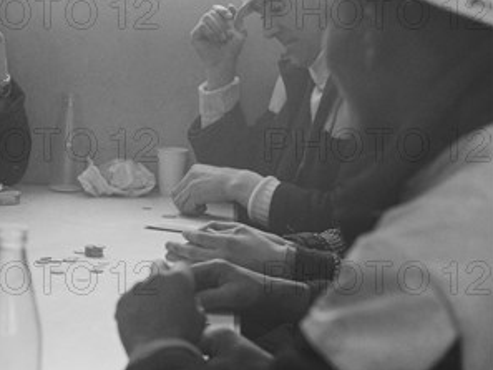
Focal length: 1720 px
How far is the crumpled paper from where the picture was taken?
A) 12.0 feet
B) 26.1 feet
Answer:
A
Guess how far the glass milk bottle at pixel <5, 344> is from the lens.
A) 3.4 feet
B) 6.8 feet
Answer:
B
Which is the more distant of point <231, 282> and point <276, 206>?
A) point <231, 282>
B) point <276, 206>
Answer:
B
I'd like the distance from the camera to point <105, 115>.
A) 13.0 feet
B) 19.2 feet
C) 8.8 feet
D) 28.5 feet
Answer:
A
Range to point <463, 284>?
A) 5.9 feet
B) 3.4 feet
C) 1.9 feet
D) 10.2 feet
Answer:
A
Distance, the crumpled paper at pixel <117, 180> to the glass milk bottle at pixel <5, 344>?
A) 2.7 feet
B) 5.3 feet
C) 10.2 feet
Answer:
B
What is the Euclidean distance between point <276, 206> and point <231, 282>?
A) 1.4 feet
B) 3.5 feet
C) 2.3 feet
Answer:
C
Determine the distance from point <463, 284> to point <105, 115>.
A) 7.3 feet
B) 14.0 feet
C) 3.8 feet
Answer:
A
